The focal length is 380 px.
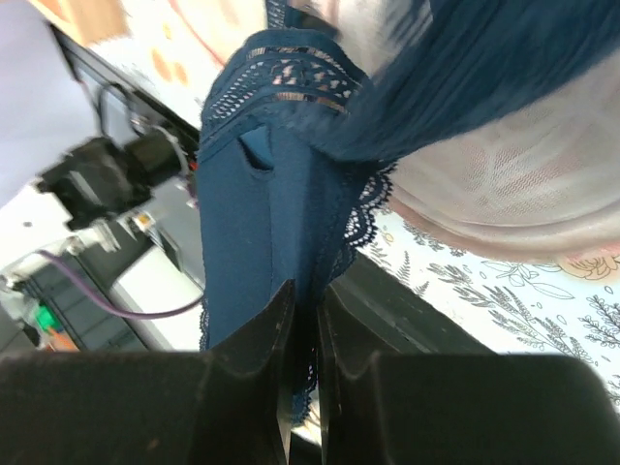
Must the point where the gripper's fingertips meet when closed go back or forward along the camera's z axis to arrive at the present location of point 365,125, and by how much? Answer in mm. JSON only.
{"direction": "back", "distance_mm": 23}

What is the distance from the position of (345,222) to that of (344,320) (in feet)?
0.12

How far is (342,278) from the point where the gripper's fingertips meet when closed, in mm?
226

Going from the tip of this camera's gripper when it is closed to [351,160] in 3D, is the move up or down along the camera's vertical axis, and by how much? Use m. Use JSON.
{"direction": "up", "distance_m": 0.044}

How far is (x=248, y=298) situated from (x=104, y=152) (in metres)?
0.31

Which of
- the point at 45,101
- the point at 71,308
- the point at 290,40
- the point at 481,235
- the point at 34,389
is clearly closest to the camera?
the point at 34,389

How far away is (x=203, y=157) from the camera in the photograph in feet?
0.59

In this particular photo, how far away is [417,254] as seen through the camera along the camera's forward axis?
271 millimetres

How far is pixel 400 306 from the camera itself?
12.86 inches

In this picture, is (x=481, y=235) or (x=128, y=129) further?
(x=128, y=129)

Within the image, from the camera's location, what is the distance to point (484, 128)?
17.8cm

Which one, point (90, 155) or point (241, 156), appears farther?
point (90, 155)

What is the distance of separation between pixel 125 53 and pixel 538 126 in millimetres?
443

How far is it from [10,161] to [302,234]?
71.3 centimetres

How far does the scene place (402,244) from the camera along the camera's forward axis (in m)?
0.28

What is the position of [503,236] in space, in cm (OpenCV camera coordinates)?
(9.9, 0.0, 19.4)

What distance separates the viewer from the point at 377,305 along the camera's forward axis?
35.4 cm

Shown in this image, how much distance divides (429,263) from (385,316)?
0.10 meters

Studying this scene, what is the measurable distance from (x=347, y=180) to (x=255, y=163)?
5.2 centimetres

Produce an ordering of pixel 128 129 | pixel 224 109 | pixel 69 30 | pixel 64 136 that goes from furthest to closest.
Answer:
pixel 64 136 → pixel 128 129 → pixel 69 30 → pixel 224 109

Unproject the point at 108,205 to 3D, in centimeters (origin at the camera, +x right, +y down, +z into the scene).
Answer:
(-21.0, -3.2, 39.2)

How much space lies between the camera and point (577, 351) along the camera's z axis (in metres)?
0.22

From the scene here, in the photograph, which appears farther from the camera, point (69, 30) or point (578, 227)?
point (69, 30)

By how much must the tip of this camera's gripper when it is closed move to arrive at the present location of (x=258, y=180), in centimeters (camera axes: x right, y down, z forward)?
(-2.0, -4.3, 1.0)

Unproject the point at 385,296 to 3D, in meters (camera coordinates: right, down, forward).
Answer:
(0.066, 0.053, 0.335)

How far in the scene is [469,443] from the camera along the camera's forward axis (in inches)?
1.16

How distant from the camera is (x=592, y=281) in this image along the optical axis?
187 millimetres
